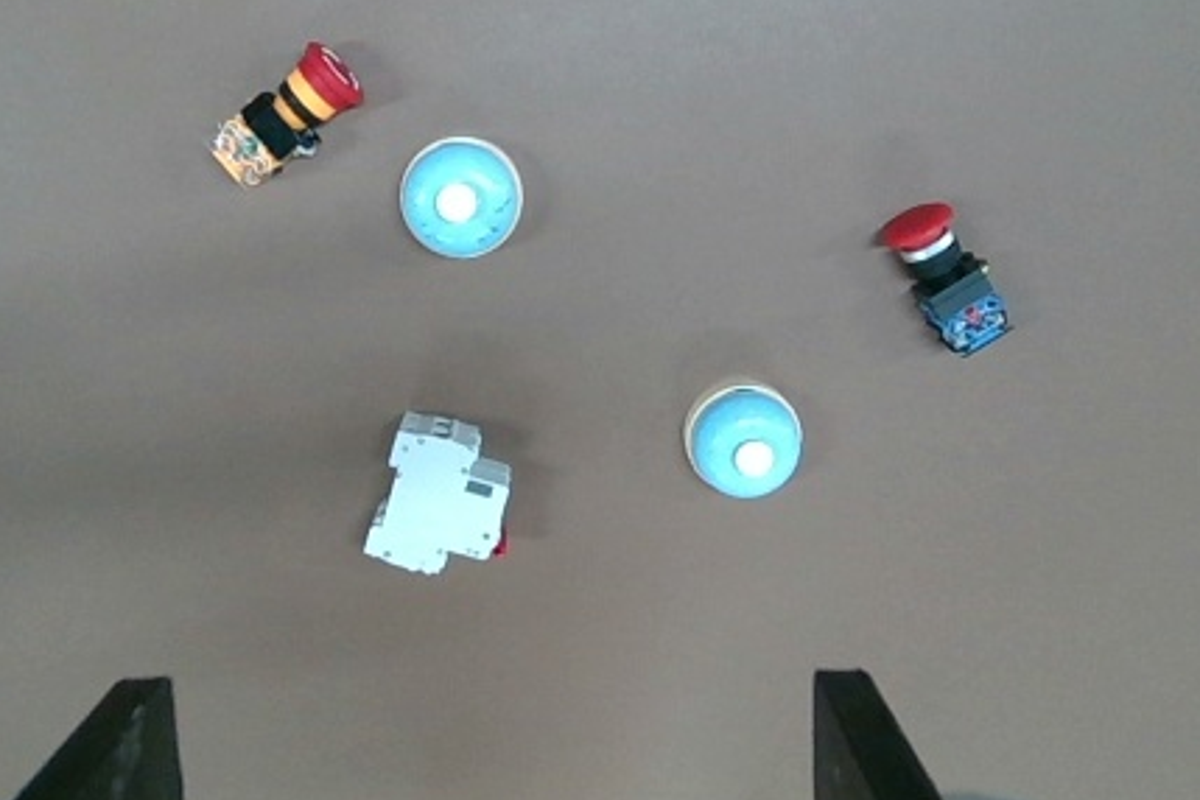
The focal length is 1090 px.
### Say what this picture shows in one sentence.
Two red-topped push buttons, two light blue objects with white centres and a pale circuit breaker are spread out in view, with two dark gripper fingers at the bottom edge.

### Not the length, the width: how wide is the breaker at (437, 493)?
About 64 mm.

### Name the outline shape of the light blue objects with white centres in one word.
Round

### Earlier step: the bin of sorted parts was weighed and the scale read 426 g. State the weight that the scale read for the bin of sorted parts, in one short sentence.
The scale read 426 g.

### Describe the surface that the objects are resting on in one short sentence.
The objects are on a plain, greyish-brown flat surface.

